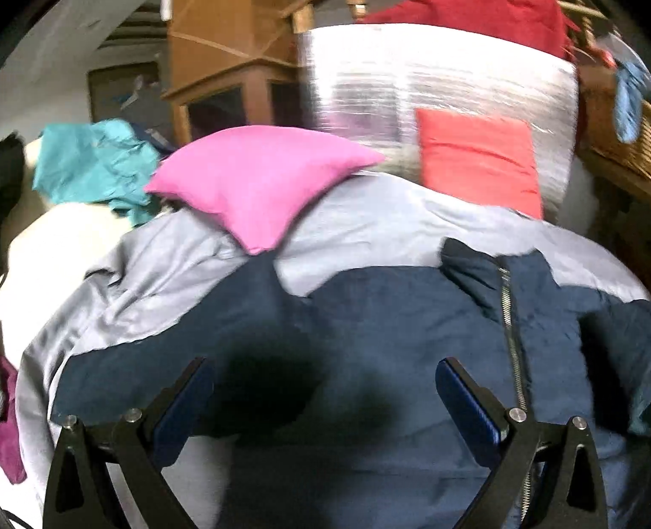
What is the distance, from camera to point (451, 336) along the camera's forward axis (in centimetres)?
22.5

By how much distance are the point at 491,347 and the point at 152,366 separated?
331mm

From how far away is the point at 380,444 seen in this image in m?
0.150

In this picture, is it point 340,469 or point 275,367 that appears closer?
point 340,469

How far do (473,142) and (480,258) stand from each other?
553 millimetres

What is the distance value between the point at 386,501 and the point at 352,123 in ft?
3.086

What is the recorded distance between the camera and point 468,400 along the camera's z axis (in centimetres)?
7.2

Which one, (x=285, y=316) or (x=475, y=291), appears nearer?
(x=285, y=316)

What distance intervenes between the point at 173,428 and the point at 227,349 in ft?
0.377

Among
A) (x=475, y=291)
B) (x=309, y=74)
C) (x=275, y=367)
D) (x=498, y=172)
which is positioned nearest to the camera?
(x=275, y=367)

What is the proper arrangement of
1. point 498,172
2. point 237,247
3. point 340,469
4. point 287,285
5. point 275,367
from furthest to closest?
1. point 498,172
2. point 237,247
3. point 287,285
4. point 275,367
5. point 340,469

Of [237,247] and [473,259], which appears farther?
[237,247]

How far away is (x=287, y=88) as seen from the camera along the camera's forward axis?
29.39 inches

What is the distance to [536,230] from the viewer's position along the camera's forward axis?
438 mm

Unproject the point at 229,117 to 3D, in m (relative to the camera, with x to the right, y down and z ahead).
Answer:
(-0.308, -0.485, 0.708)

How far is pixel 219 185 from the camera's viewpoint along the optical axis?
1.204 feet

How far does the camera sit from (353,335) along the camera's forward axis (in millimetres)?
235

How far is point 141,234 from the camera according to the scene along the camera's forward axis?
422 mm

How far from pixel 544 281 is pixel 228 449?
15.33 inches

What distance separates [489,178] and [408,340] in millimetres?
591

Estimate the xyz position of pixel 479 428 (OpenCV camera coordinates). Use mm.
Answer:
(51, 53, 62)

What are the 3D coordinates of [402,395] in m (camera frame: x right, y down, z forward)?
(0.062, 0.104, 0.182)

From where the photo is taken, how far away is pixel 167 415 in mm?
60
